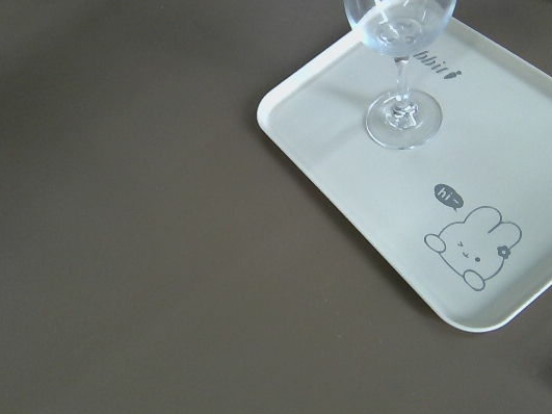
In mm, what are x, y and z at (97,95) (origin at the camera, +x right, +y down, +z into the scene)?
(-211, -132, 571)

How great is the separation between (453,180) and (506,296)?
4.14 inches

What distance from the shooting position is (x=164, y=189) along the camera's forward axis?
0.487m

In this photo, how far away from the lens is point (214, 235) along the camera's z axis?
45.0 centimetres

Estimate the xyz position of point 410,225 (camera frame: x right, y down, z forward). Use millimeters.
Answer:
(113, 15, 404)

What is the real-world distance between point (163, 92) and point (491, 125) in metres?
0.344

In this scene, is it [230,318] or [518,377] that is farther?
[230,318]

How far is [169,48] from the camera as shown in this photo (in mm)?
572

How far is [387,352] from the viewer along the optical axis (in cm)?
36.8

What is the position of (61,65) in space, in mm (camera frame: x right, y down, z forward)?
(-270, -179, 610)

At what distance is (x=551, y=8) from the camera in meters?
0.456

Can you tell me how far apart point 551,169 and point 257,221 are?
0.832 feet

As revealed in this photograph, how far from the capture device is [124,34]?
0.603m

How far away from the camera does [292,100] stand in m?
0.490

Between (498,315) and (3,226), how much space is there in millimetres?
493

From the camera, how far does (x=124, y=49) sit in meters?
0.592

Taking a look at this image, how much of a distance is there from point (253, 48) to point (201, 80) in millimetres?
68

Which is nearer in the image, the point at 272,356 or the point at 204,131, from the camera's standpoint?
the point at 272,356

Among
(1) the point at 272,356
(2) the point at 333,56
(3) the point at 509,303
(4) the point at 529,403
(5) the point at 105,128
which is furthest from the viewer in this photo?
(5) the point at 105,128

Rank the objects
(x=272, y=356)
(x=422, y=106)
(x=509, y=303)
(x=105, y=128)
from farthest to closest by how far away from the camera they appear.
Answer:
(x=105, y=128)
(x=422, y=106)
(x=272, y=356)
(x=509, y=303)

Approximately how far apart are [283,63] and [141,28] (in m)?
0.205

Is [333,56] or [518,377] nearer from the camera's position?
[518,377]

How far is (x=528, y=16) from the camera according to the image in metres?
0.459
